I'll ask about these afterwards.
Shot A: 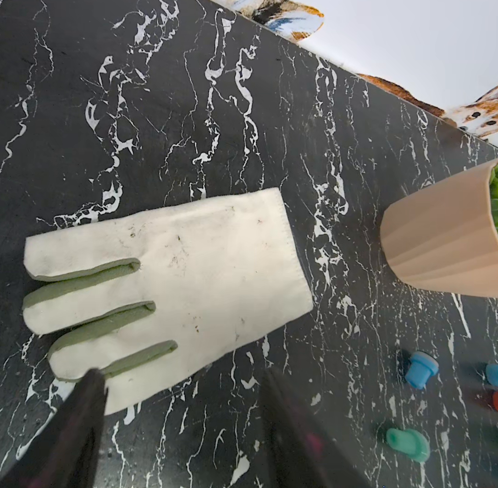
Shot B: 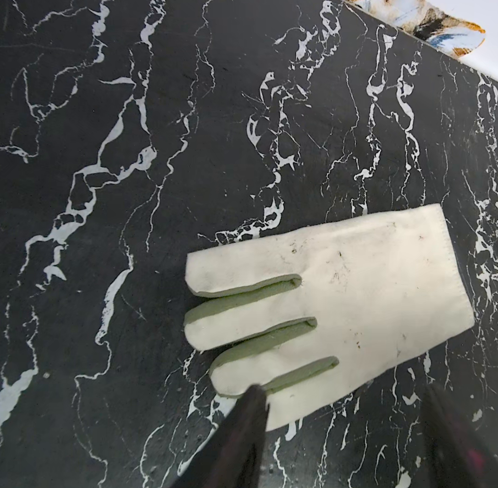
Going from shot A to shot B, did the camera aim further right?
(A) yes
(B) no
B
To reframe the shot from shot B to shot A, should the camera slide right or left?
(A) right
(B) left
A
